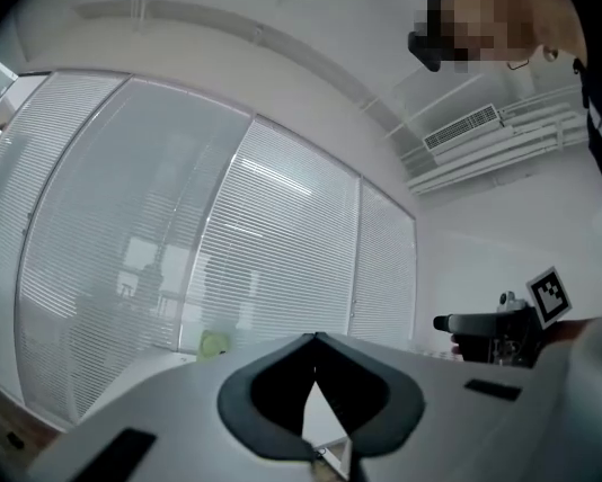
<question>What's the z-distance of point x=232, y=196 from the camera?</question>
<answer>88.8 centimetres</answer>
<question>Can you tell how far point x=185, y=116 is from the camera?</question>
<answer>80.2 centimetres</answer>
<question>What is the depth value of point x=357, y=225?</question>
<answer>131.2 centimetres</answer>
<question>Camera distance of point x=271, y=123?</question>
<answer>108.5 centimetres</answer>
